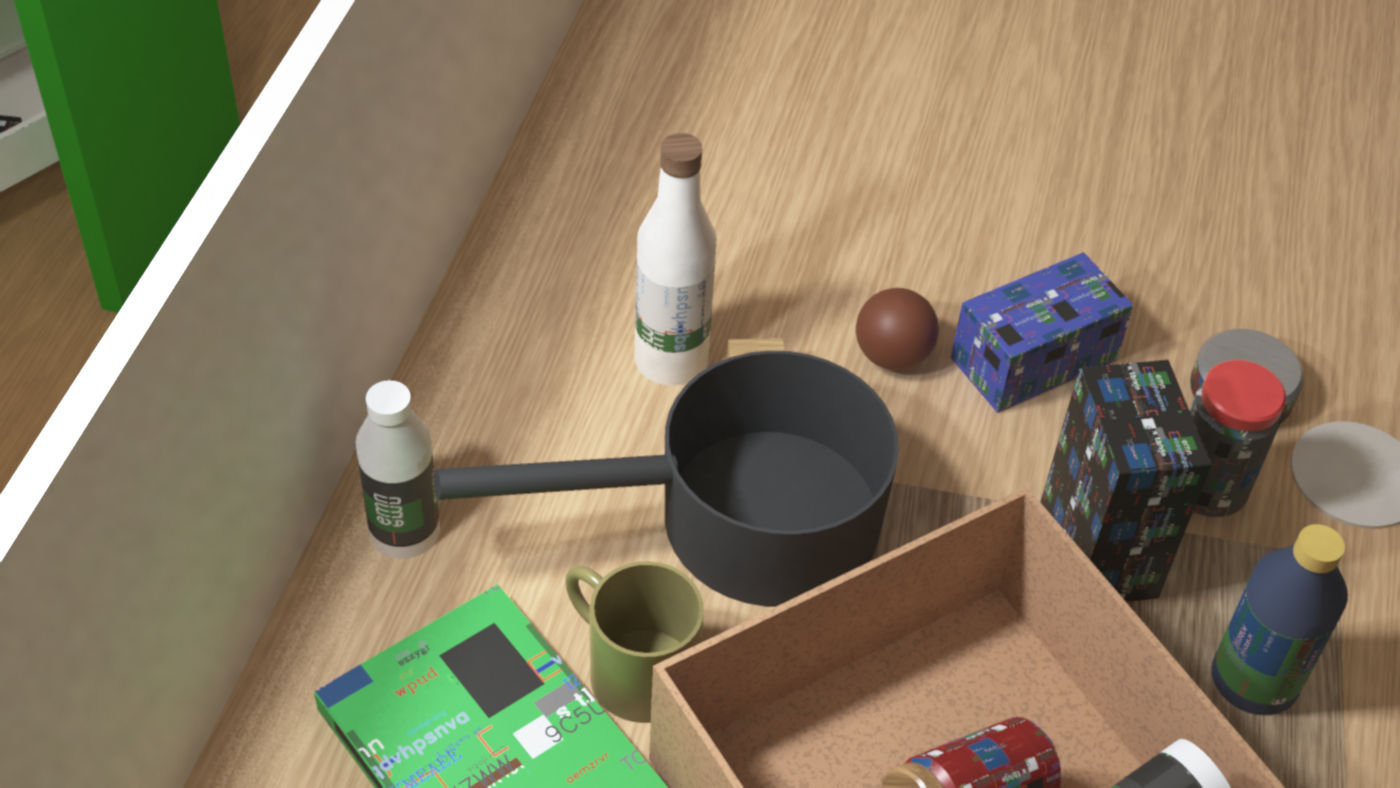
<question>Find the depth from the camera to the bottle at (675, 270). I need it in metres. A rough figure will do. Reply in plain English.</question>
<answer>1.5 metres, roughly.</answer>
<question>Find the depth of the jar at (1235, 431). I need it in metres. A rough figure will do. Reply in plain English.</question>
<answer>1.4 metres, roughly.</answer>
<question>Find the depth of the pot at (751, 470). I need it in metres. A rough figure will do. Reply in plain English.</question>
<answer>1.5 metres, roughly.</answer>
